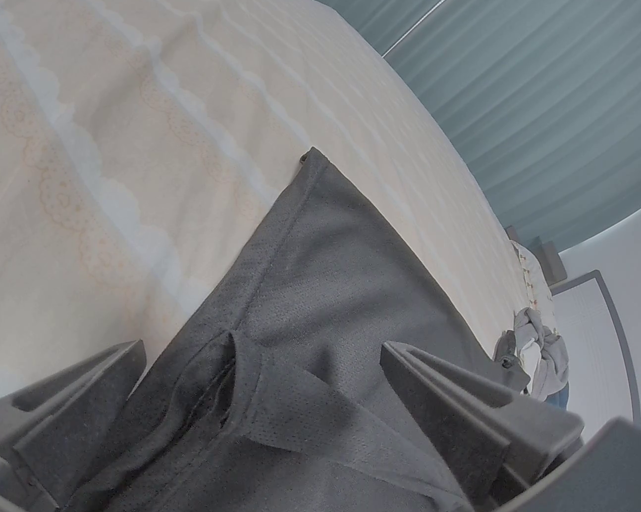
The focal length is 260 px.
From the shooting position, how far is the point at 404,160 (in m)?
0.37

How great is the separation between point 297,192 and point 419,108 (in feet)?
2.92

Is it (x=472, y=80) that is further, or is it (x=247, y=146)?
(x=472, y=80)

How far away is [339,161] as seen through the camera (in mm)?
223

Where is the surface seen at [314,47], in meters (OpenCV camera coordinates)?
(0.006, -0.328, 0.333)

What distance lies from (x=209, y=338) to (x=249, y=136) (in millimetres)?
128

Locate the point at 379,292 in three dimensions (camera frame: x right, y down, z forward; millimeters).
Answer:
(41, 26, 182)

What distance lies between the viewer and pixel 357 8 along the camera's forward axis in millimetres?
1034

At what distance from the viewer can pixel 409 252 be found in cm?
23.7

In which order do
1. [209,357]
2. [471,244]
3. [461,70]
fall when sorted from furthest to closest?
[461,70], [471,244], [209,357]

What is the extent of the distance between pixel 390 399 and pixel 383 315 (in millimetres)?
54

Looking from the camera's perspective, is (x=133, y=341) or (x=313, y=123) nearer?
(x=133, y=341)

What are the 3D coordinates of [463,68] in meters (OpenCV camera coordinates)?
(0.811, -0.934, 1.088)

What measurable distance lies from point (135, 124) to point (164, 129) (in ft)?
0.05

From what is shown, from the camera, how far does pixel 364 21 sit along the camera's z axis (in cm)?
107.3

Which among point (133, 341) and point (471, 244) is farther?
point (471, 244)

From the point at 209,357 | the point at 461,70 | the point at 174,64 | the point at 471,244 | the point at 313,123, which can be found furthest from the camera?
the point at 461,70

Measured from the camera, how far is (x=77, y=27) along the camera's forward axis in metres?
0.07

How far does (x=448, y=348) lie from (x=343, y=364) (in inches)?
5.89

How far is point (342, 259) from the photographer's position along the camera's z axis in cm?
16.4

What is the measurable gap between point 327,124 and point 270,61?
0.09 meters

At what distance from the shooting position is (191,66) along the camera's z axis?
13.7 cm

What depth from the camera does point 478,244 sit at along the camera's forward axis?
0.53 meters
